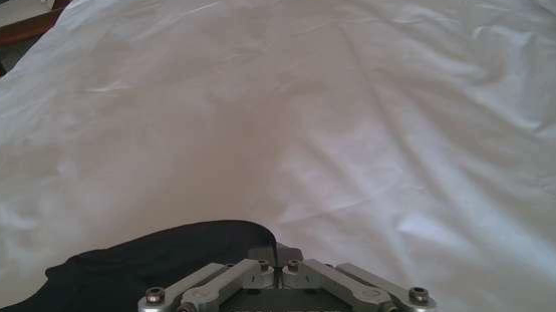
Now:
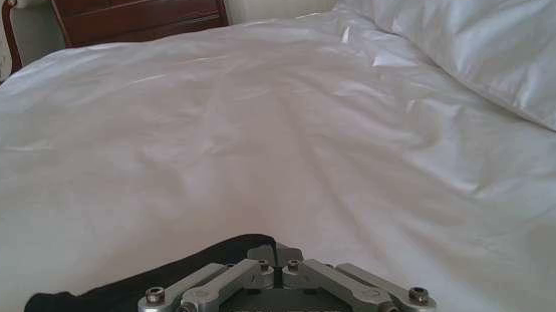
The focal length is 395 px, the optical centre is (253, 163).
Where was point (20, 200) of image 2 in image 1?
[113, 142]
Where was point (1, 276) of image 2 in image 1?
[116, 210]
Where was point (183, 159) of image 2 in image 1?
[251, 99]
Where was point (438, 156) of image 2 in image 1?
[502, 91]
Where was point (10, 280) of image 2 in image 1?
[124, 214]
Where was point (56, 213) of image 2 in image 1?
[147, 154]
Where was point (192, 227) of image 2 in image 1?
[268, 167]
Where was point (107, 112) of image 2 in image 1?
[170, 48]
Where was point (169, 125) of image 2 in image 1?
[232, 62]
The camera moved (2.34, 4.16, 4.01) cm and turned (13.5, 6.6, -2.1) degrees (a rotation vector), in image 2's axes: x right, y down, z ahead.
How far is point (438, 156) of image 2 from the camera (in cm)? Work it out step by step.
Same point in image 1: (502, 91)
Lens distortion: small
With the camera's turn undone = (502, 91) rotated by (-13.5, -6.6, 2.1) degrees = (441, 194)
Shift in y = 194 - 156 = 38 px
Pixels from centre = 194 - 163 = 31 px
Depth = (focal length * move down - pixels from centre * move ahead) / shift = (395 * 4.16 - 31 * 4.01) / 38 = (1643.2 - 124.31) / 38 = 1518.89 / 38 = 40.0 cm
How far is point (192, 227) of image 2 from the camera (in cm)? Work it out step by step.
Same point in image 1: (268, 167)
Lens distortion: small
With the camera's turn undone = (268, 167) rotated by (-13.5, -6.6, 2.1) degrees = (220, 262)
Shift in y = 262 - 227 = 35 px
Pixels from centre = 262 - 163 = 99 px
Depth = (focal length * move down - pixels from centre * move ahead) / shift = (395 * 4.16 - 99 * 4.01) / 35 = (1643.2 - 396.99) / 35 = 1246.21 / 35 = 35.6 cm
